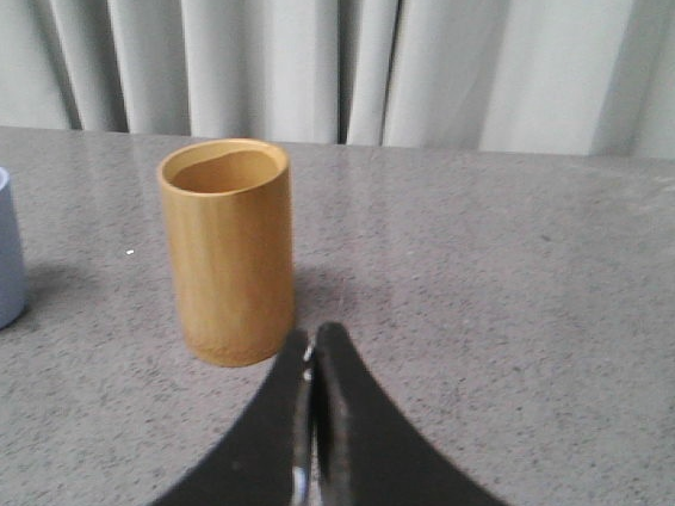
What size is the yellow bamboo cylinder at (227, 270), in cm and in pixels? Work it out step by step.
True size ~ 14.8 cm
Opposite edges: (223, 140), (231, 366)
Size in pixels = sqrt((231 - 223)**2 + (366 - 140)**2) = 226 px
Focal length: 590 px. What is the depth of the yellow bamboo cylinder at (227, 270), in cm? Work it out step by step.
Distance from the camera = focal length * true size / size in pixels = 590 * 14.8 / 226 = 38.6 cm
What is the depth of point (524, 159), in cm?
66.3
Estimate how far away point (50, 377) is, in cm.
38.1
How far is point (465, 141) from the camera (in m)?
0.723
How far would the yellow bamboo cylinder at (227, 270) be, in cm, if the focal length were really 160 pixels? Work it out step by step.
Distance from the camera = focal length * true size / size in pixels = 160 * 14.8 / 226 = 10.5 cm
